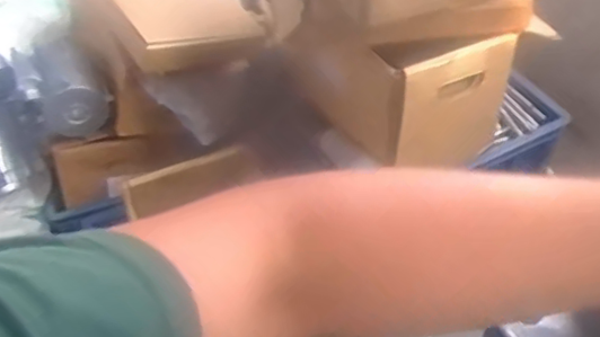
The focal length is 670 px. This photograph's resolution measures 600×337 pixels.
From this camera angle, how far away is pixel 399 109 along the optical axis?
793 millimetres

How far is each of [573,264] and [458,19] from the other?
478 mm

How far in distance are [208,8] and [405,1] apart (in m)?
0.529

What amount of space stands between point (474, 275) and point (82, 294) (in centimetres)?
20.6

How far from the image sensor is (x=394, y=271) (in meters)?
0.360

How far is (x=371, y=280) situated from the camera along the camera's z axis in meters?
0.358

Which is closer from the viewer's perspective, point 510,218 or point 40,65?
point 510,218

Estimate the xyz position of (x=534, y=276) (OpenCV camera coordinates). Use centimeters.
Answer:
(12.9, 6.0, 36.3)

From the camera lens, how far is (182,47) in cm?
85.8

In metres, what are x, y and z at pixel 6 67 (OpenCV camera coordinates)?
(-0.412, -0.143, 0.962)

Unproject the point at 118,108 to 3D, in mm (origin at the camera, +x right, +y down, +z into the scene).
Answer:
(-250, -83, 940)

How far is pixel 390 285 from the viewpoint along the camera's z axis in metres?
0.363

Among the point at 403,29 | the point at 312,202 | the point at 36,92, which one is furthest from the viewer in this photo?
the point at 36,92

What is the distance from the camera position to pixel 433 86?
0.789 metres

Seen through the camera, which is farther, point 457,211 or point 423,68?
point 423,68

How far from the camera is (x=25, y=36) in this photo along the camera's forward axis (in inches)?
42.60

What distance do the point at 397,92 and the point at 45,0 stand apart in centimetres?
62.4

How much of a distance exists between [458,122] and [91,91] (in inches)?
19.45

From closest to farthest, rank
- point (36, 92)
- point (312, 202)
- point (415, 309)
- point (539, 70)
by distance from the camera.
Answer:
point (312, 202), point (415, 309), point (36, 92), point (539, 70)

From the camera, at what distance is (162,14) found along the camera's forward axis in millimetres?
1136

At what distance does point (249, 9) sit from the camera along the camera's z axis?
125.6 cm

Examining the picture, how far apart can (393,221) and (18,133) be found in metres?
0.850

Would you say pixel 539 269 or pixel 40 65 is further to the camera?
pixel 40 65
